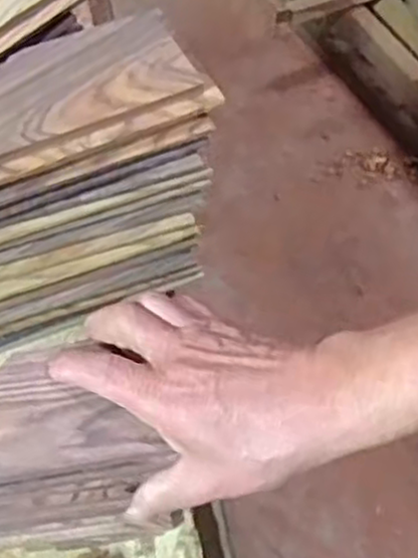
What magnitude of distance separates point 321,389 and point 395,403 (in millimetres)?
35

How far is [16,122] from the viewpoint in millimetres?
452

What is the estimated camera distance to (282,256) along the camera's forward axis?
1548mm

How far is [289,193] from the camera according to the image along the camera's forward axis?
161.6 centimetres

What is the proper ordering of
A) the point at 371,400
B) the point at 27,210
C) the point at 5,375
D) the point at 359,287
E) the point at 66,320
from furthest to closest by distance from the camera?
1. the point at 359,287
2. the point at 66,320
3. the point at 27,210
4. the point at 5,375
5. the point at 371,400

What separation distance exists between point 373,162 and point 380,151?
0.04 meters

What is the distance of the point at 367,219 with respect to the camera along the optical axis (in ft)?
5.20

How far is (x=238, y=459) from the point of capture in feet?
1.27

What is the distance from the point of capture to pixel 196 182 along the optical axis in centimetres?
52.8

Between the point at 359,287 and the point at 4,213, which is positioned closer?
the point at 4,213

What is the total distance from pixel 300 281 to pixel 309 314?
6.81 inches

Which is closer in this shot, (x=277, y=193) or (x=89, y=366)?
(x=89, y=366)

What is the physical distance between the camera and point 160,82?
1.567ft

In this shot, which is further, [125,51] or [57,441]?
[125,51]

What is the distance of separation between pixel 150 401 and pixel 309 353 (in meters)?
0.09

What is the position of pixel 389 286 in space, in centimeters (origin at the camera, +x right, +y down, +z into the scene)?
(34.4, 1.3, 152.6)

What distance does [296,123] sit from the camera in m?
1.72

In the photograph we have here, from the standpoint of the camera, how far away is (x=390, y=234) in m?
1.57

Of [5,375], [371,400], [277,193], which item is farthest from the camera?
[277,193]

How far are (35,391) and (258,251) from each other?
1150 mm

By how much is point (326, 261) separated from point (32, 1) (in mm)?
1106

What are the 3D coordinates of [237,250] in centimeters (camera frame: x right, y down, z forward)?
(5.5, -5.6, 154.4)

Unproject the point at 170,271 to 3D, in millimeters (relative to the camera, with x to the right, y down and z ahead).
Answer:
(-30, -6, 587)
